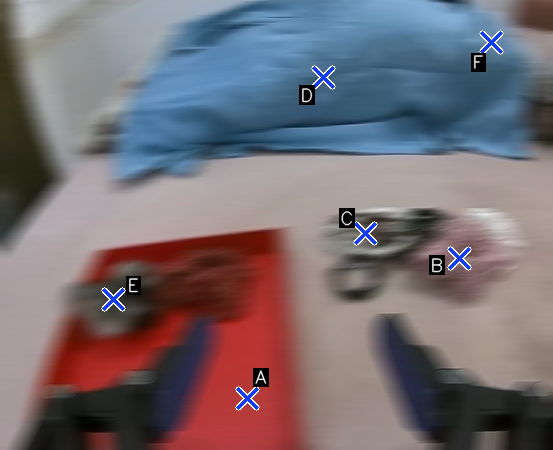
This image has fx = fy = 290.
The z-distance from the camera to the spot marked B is 234 mm.
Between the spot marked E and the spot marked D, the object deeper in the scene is the spot marked D.
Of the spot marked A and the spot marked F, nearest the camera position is the spot marked A.
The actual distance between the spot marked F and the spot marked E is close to 832 mm.
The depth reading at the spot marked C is 311 mm.
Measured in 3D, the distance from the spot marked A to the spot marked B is 226 mm.
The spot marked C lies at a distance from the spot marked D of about 354 mm.
